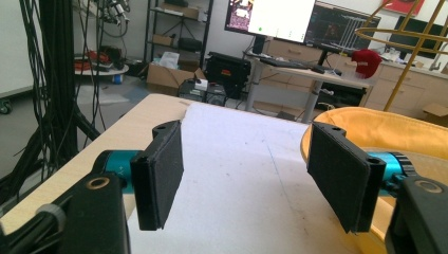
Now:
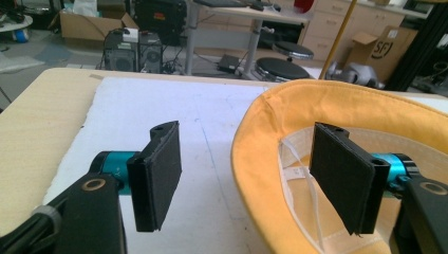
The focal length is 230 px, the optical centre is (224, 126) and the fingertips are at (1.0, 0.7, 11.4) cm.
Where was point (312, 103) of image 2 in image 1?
[369, 127]
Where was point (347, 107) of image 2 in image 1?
[403, 135]
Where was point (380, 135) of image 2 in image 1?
[438, 161]
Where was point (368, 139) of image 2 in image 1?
[425, 164]
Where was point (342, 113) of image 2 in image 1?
[399, 139]
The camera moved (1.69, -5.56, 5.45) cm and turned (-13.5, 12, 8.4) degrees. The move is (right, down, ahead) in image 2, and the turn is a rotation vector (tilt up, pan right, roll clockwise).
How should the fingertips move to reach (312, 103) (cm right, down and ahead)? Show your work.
In image 1: (369, 127)
Lens distortion: small
Without the rotation = (369, 127) rotated by (13.5, -12, -8.4) degrees = (307, 58)
Shift in y = 58 − 103 = -45 px
Pixels from centre = 58 − 126 = -68 px
Depth = (focal length × move down − pixels from centre × move ahead) ÷ shift = (230 × (-5.56) − (-68) × 5.45) ÷ (-45) = (-1278.8 − (-370.6)) ÷ (-45) = -908.2 ÷ (-45) = 20.2 cm
Right of the camera = (x − centre x) × depth ÷ focal length = (312 − 224) × 20.2 ÷ 230 = 7.7 cm
Down from the camera = (y − centre y) × depth ÷ focal length = (103 − 126) × 20.2 ÷ 230 = -2.0 cm
From the fingertips = (right, down, depth) − fingertips = (7.7, -2.0, 20.2) − (1.0, 0.7, 11.4) = (6.7, -2.7, 8.8) cm
Between the fingers? no
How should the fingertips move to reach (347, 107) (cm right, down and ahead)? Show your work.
In image 1: (403, 135)
Lens distortion: small
Without the rotation = (403, 135) rotated by (13.5, -12, -8.4) degrees = (335, 62)
Shift in y = 62 − 107 = -45 px
Pixels from centre = 62 − 126 = -64 px
Depth = (focal length × move down − pixels from centre × move ahead) ÷ shift = (230 × (-5.56) − (-64) × 5.45) ÷ (-45) = (-1278.8 − (-348.8)) ÷ (-45) = -930 ÷ (-45) = 20.7 cm
Right of the camera = (x − centre x) × depth ÷ focal length = (347 − 224) × 20.7 ÷ 230 = 11.1 cm
Down from the camera = (y − centre y) × depth ÷ focal length = (107 − 126) × 20.7 ÷ 230 = -1.7 cm
From the fingertips = (right, down, depth) − fingertips = (11.1, -1.7, 20.7) − (1.0, 0.7, 11.4) = (10.1, -2.4, 9.3) cm
Between the fingers? no
